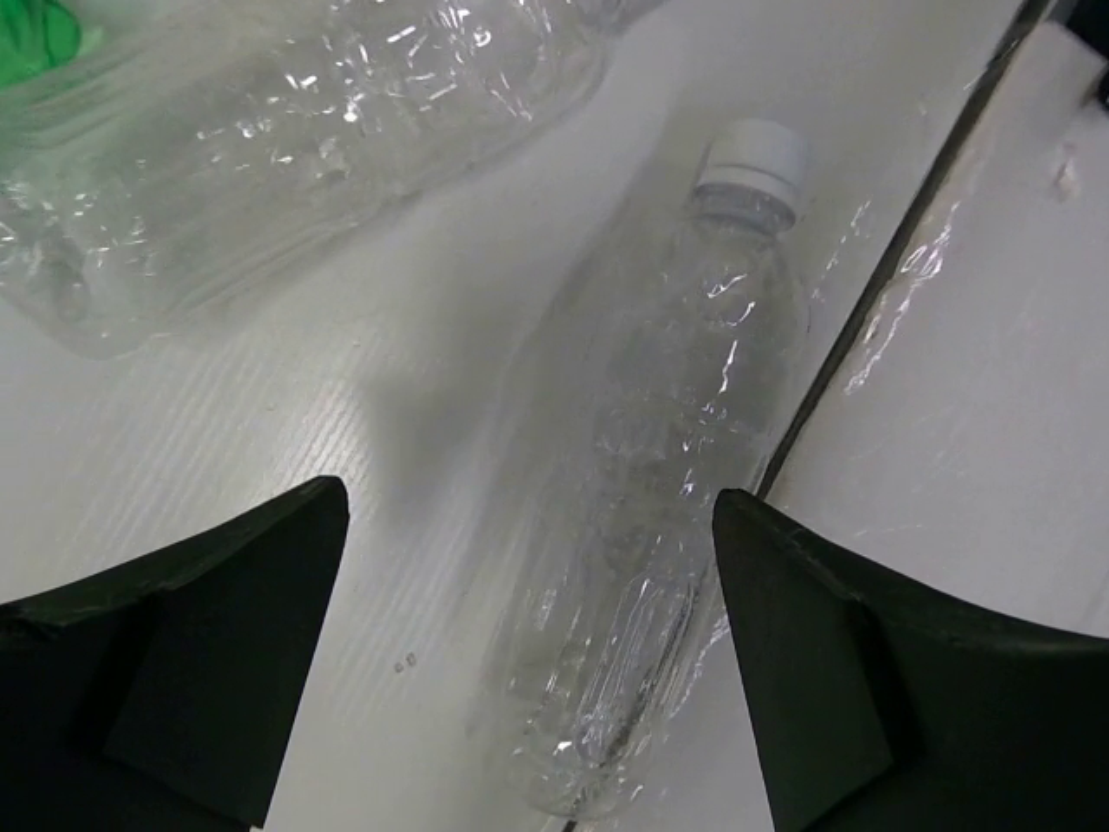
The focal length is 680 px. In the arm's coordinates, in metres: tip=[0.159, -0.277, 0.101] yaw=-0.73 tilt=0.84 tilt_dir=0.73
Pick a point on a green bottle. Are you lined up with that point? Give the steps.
Green bottle: pixel (40, 33)
Going straight down, the gripper lands at: (506, 457)
Error right in the picture ≈ -0.131 m
Error up in the picture ≈ 0.121 m
Picture right, in the arm's axes = (cos(yaw), sin(yaw)) = (cos(-0.73), sin(-0.73)) = (0.745, -0.667)
Picture up, in the arm's axes = (-sin(yaw), cos(yaw)) = (0.667, 0.745)
Move = error right × picture right + error up × picture up = -0.131 × (0.745, -0.667) + 0.121 × (0.667, 0.745) = (-0.017, 0.178) m
New position = tip + move = (0.159, -0.277) + (-0.017, 0.178) = (0.142, -0.099) m
Length of the move = √((-0.017)² + 0.178²) = 0.179 m
Lined up (within 0.02 m)? 0.179 ≥ 0.02, so no
